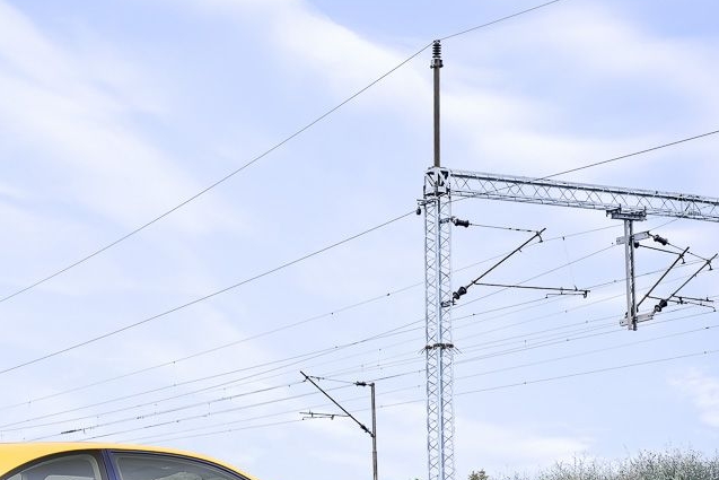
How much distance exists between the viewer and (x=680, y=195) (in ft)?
123

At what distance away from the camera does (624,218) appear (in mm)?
36107

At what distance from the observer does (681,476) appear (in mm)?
21534

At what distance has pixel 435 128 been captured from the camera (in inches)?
1401

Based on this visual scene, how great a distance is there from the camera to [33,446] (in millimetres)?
9221

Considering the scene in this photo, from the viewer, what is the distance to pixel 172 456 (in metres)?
9.52

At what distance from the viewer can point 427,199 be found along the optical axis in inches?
1332

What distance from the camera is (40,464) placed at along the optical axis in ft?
30.0
